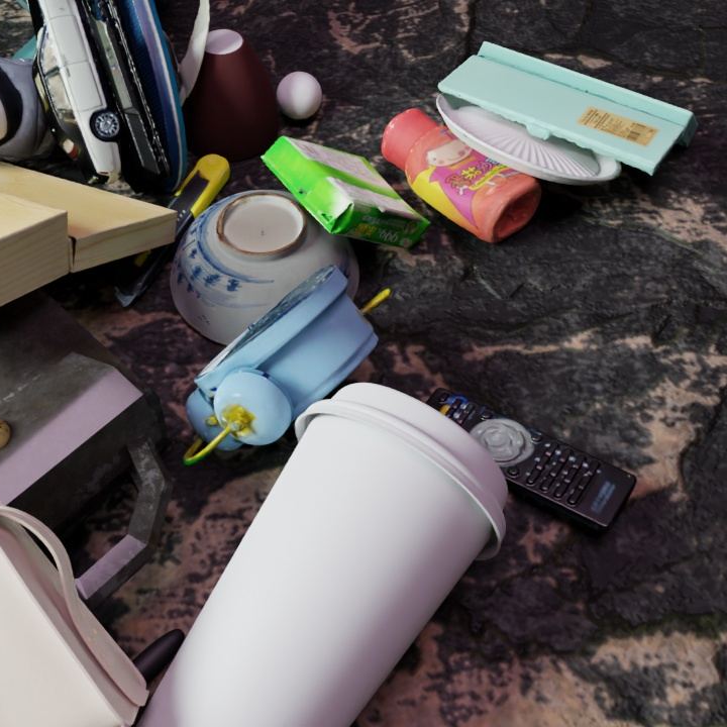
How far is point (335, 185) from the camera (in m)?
0.687
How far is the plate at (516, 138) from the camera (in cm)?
74.4
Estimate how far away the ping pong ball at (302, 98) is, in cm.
81.3
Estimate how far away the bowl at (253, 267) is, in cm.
68.9
